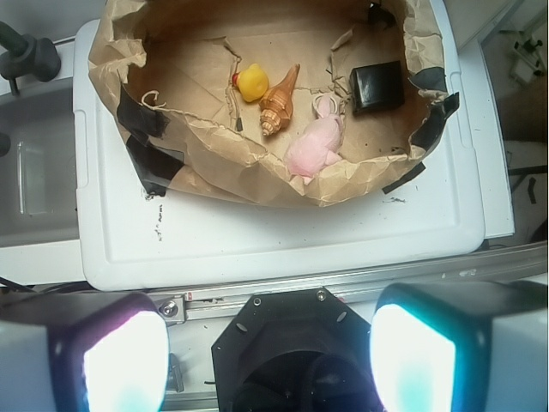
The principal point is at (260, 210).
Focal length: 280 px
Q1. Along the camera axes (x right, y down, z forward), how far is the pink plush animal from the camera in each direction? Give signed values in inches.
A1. 1.9, -2.3, 10.1

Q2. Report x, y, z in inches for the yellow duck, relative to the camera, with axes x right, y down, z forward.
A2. -0.3, -4.9, 10.9

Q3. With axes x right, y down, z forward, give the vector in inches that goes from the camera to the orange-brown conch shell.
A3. 0.7, -4.2, 10.8

